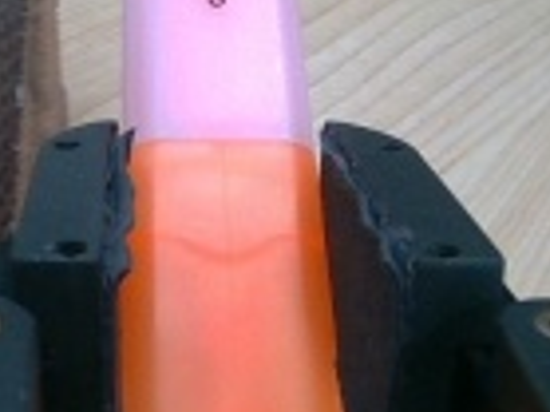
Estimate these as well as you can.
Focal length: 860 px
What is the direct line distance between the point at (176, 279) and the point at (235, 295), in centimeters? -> 0.6 cm
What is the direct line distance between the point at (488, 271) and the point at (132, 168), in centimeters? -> 3.9 cm
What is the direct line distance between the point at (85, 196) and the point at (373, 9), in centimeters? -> 22.4 cm
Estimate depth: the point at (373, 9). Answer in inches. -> 11.5 in
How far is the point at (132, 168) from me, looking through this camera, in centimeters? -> 9.4 cm
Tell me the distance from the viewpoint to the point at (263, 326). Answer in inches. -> 3.3 in
